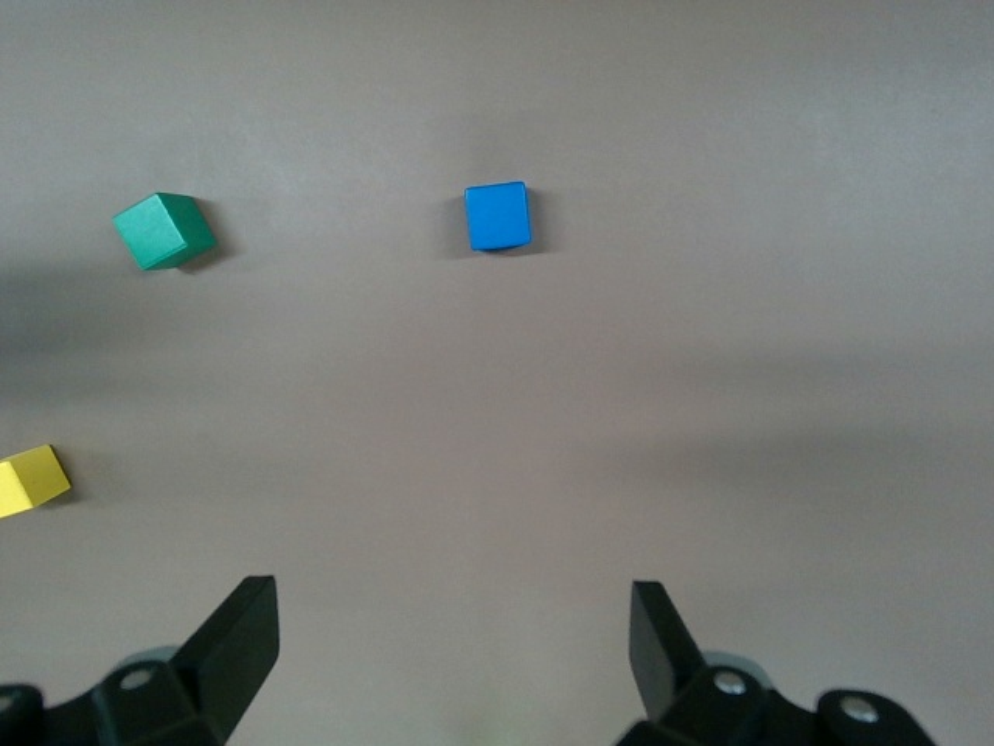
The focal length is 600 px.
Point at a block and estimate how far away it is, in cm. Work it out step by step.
Position in the image: (163, 229)
Edges: (130, 250), (199, 211)
Size in the image = sqrt((199 - 130)^2 + (250 - 211)^2) = 79 px
Physical size: about 6.6 cm
Depth = focal length * physical size / size in the image = 600 * 6.6 / 79 = 50.1 cm
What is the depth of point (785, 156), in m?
0.506
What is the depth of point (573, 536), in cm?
59.0
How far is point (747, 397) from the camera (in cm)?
55.1
